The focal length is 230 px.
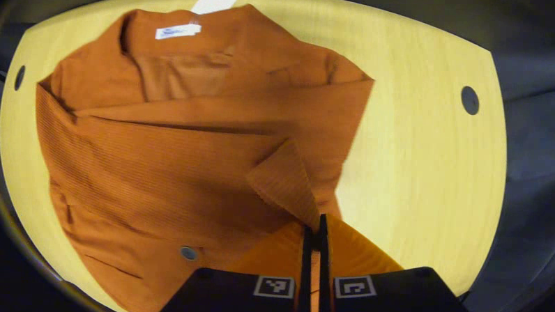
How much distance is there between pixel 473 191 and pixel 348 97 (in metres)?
0.29

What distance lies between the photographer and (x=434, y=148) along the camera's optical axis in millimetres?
250

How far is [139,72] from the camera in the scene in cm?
21.7

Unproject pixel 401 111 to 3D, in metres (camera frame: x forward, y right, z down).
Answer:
(0.244, 0.155, -0.061)

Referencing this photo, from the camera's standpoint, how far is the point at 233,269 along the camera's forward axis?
0.289ft

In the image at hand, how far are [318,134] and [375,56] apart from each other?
14.1 cm

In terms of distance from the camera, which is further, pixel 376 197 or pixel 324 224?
pixel 376 197

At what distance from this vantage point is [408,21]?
0.762 feet

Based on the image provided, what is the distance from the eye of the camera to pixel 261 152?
0.724ft

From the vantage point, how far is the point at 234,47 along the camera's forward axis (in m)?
0.21

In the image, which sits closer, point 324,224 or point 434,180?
point 324,224

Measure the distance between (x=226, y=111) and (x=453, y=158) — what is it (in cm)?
31.8

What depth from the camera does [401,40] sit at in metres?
0.24

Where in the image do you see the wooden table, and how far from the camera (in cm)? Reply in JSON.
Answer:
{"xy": [420, 162], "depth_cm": 24.9}

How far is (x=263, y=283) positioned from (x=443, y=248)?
35.4 cm

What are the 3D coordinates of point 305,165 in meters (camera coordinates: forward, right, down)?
(0.232, 0.029, 0.011)

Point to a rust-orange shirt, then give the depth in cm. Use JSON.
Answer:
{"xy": [168, 149], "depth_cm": 21.5}

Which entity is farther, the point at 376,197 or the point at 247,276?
the point at 376,197

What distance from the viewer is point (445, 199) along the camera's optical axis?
25.7cm
